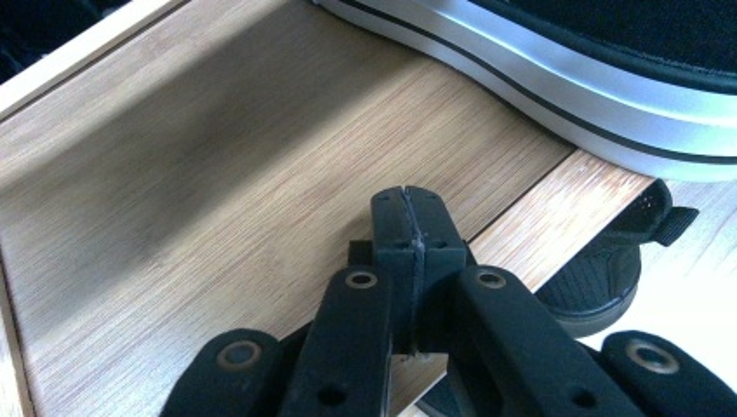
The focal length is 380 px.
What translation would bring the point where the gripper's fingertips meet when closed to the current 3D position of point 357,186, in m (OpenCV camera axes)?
(-0.013, -0.015, 0.011)

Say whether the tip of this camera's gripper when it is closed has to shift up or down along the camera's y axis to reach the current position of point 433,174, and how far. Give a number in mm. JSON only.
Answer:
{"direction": "up", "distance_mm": 18}

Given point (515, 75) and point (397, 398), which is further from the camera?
point (515, 75)

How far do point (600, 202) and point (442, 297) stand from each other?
2.26 inches

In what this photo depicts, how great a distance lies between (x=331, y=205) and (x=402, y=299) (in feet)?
0.17

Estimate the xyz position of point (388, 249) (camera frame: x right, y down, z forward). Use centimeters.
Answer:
(0.4, 0.8, 7.7)

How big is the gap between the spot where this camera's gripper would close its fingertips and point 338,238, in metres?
0.02

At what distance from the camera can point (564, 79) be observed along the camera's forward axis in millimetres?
104

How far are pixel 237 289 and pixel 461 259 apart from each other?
75mm

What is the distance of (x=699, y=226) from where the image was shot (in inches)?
10.61

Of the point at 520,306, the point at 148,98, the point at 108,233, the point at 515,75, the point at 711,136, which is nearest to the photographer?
the point at 520,306

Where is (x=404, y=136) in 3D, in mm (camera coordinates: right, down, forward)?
(12, -25, 129)

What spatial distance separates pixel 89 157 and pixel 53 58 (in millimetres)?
69

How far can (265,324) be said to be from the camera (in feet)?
0.36

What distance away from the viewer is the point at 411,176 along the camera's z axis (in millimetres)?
122

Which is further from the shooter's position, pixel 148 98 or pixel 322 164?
pixel 148 98

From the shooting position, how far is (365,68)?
5.81 inches

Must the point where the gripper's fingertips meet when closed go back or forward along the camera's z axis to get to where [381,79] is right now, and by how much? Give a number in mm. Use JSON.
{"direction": "forward", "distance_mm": 30}

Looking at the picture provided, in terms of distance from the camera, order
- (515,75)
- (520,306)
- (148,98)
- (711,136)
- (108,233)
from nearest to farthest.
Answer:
1. (520,306)
2. (711,136)
3. (515,75)
4. (108,233)
5. (148,98)

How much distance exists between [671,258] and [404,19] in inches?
10.21

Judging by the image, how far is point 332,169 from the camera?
0.13 meters

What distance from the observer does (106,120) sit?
164mm

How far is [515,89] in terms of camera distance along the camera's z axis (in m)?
0.12

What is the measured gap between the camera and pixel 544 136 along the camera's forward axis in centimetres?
11.9

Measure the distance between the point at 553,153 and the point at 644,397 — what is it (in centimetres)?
8.0

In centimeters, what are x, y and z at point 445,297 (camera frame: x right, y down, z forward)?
(1.6, 1.8, 7.7)
